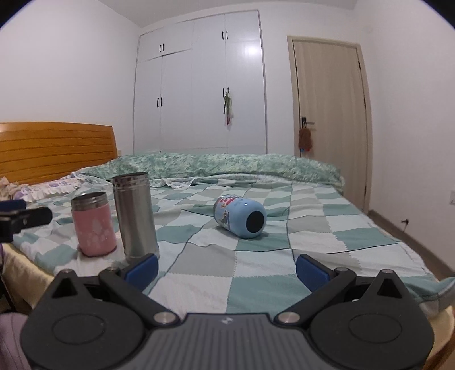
Which way, left or right, should the light blue cartoon-print cup located at x=241, y=217 be dragged across the image to reach the door located at x=330, y=113? Return JSON. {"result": "right"}
The steel cup located at x=135, y=217: which way does the light blue cartoon-print cup located at x=241, y=217 have to move to get there, right or left? Return JSON. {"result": "left"}
Relative to the wooden headboard located at x=53, y=148, tell me if the door located at x=330, y=113 is right or left in the image. Return JSON. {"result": "right"}
Is the light blue cartoon-print cup located at x=241, y=217 narrow enough to fit in the gripper, which opens to 10 cm? Return JSON. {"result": true}
Judging by the photo, is the pink cup located at x=94, y=224 more to the left or more to the right than the door located at x=330, y=113? Return JSON. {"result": "left"}
Destination is the steel cup located at x=135, y=217. Moving the door located at x=330, y=113 there: closer to the camera or farther from the camera? Return JSON. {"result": "closer"}
For reaching the pink cup located at x=94, y=224, does the door located at x=330, y=113 go up or down in the picture? Return JSON. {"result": "down"}
